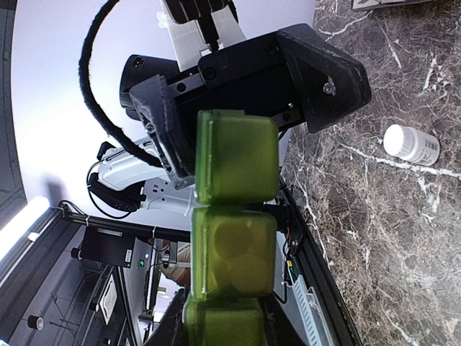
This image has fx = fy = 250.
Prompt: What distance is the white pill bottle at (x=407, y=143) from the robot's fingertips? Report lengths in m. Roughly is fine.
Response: Approximately 0.20 meters.

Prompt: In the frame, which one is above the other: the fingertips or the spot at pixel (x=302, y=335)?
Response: The fingertips.

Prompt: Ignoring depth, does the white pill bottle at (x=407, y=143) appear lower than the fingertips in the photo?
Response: No.

